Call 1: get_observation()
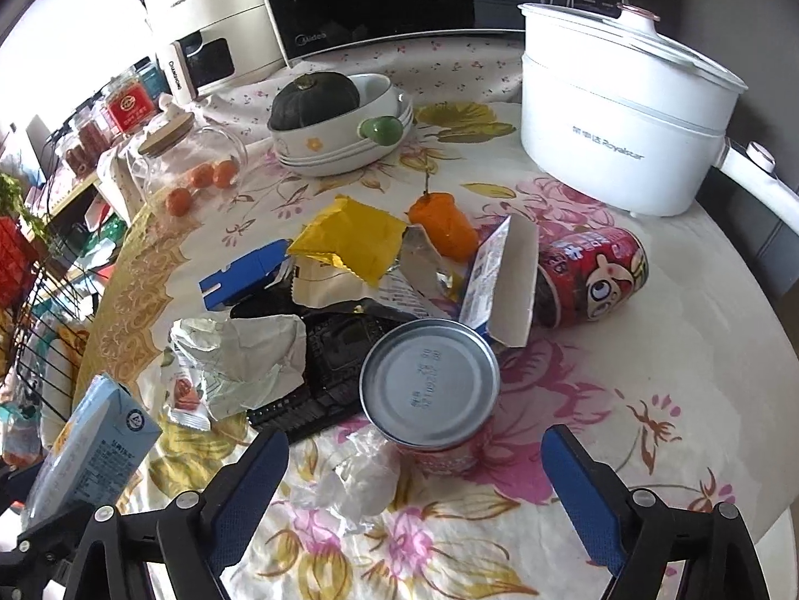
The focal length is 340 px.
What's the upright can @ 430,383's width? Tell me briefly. The breadth of the upright can @ 430,383 is about 5.1 centimetres.
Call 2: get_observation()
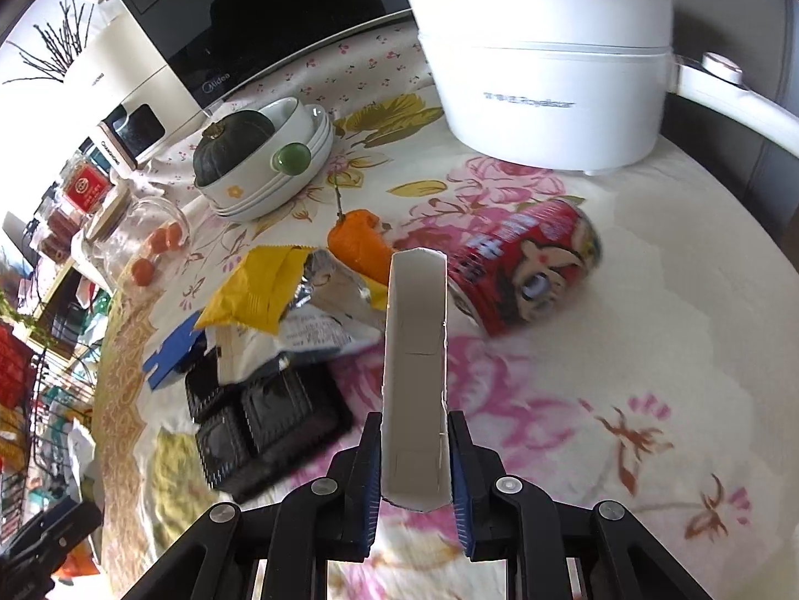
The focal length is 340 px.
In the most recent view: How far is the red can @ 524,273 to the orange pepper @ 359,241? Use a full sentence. The actual distance between the red can @ 524,273 and the orange pepper @ 359,241 is close to 11.7 centimetres.
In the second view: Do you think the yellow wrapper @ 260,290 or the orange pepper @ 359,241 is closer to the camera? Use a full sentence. For the yellow wrapper @ 260,290 versus the orange pepper @ 359,241, closer to the camera is the yellow wrapper.
